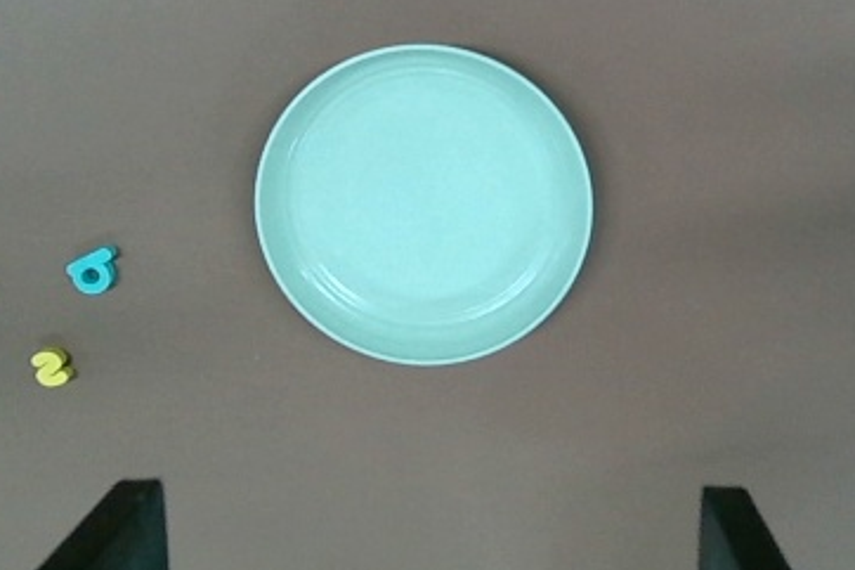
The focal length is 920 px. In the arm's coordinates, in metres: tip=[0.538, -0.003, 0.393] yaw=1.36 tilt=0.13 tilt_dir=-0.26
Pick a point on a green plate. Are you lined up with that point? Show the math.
Green plate: pixel (426, 180)
Going straight down, the gripper lands at: (481, 111)
Error right in the picture ≈ -0.034 m
Error up in the picture ≈ -0.043 m
Picture right, in the arm's axes = (cos(yaw), sin(yaw)) = (cos(1.36), sin(1.36)) = (0.209, 0.978)
Picture up, in the arm's axes = (-sin(yaw), cos(yaw)) = (-0.978, 0.209)
Move = error right * picture right + error up * picture up = -0.034 * (0.209, 0.978) + (-0.043) * (-0.978, 0.209) = (0.035, -0.042) m
New position = tip + move = (0.538, -0.003) + (0.035, -0.042) = (0.573, -0.045) m
Length of the move = sqrt(0.035^2 + (-0.042)^2) = 0.055 m
Lined up (within 0.02 m)? 0.055 >= 0.02, so no
